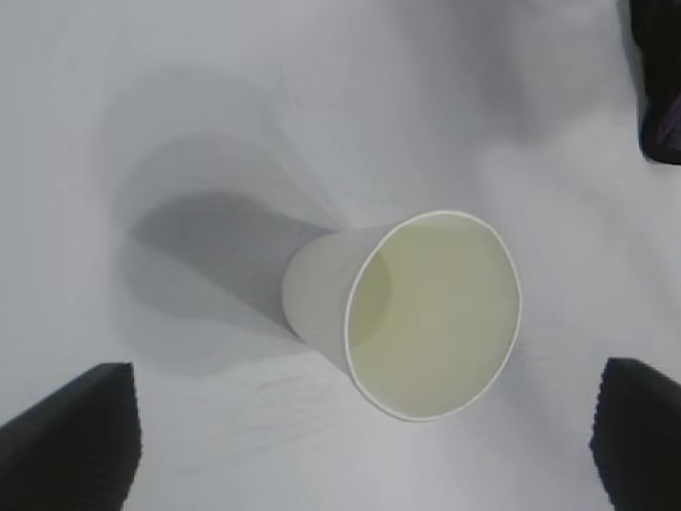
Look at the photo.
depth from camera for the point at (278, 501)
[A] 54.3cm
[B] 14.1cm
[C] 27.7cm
[C] 27.7cm
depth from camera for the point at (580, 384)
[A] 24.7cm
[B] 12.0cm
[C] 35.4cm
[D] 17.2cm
[C] 35.4cm
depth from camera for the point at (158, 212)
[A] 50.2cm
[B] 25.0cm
[B] 25.0cm
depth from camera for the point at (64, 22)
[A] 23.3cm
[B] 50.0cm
[A] 23.3cm
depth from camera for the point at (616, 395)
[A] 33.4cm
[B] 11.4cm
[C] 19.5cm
[B] 11.4cm
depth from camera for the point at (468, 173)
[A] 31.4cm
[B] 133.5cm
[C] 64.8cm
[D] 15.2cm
[A] 31.4cm
